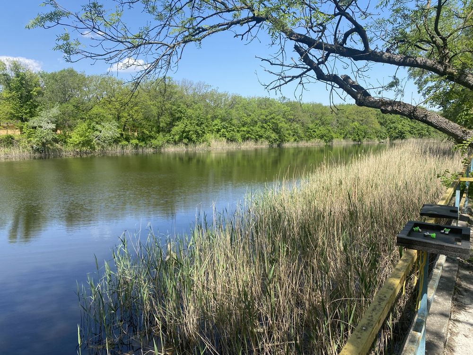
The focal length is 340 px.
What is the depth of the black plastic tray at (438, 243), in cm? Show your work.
Opposite edges: (396, 235), (470, 244)
True span ≈ 32.4 cm
Span in pixels = √((470 - 396)² + (244 - 235)²) = 75 px
Depth = focal length · true span / span in pixels = 340 · 32.4 / 75 = 146.9 cm
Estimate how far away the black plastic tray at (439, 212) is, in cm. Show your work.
Opposite edges: (420, 209), (458, 213)
True span ≈ 22.1 cm
Span in pixels = √((458 - 420)² + (213 - 209)²) = 38 px
Depth = focal length · true span / span in pixels = 340 · 22.1 / 38 = 197.7 cm
